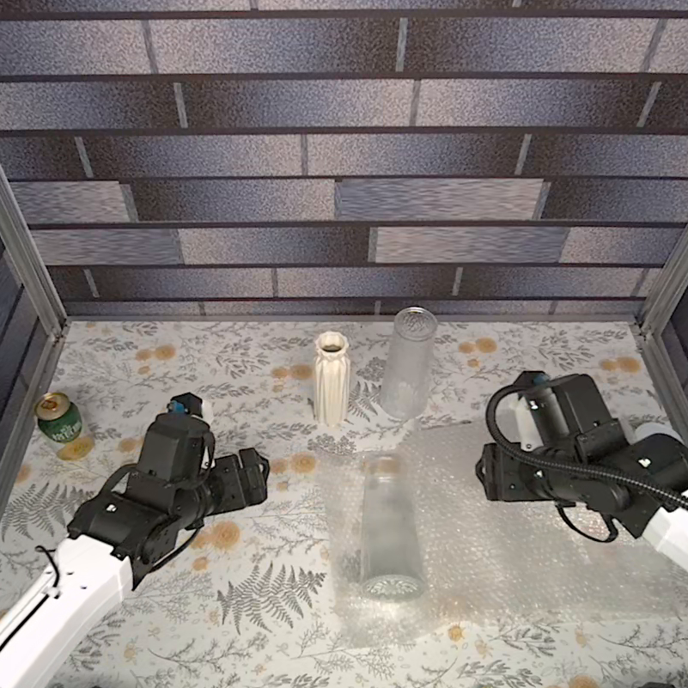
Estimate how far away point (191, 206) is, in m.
1.09
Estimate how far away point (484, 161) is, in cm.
102.5
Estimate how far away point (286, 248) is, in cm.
115.8
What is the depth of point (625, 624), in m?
0.86
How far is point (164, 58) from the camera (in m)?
0.89
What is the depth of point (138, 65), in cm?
89.7
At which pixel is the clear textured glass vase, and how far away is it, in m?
(407, 385), 1.007 m
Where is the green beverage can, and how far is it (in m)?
(59, 419), 0.955 m
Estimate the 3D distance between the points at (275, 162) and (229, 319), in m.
0.34
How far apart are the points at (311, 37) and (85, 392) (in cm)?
69.9
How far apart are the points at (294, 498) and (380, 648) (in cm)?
25.7
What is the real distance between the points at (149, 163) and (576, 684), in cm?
99.5
